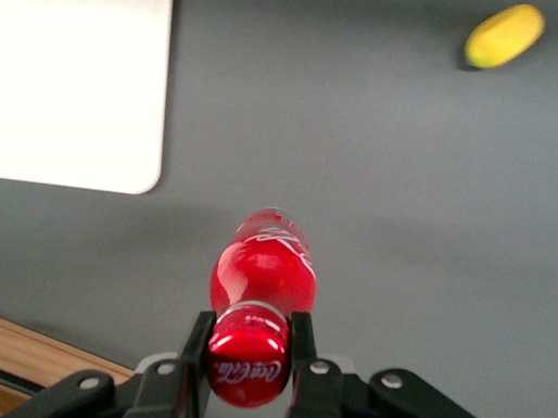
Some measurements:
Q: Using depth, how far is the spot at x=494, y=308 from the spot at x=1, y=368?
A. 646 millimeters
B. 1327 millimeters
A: A
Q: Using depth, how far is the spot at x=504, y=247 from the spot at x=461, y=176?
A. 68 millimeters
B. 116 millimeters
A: B
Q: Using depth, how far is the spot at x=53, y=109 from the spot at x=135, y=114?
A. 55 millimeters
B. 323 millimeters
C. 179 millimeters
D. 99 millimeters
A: D
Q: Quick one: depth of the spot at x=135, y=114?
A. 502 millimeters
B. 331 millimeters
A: A
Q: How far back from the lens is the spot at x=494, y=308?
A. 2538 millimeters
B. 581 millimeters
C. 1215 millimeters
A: B
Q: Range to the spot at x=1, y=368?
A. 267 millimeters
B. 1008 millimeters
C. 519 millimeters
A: C
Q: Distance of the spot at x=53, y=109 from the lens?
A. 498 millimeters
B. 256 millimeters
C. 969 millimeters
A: A
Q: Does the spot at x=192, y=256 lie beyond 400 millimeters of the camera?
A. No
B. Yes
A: B
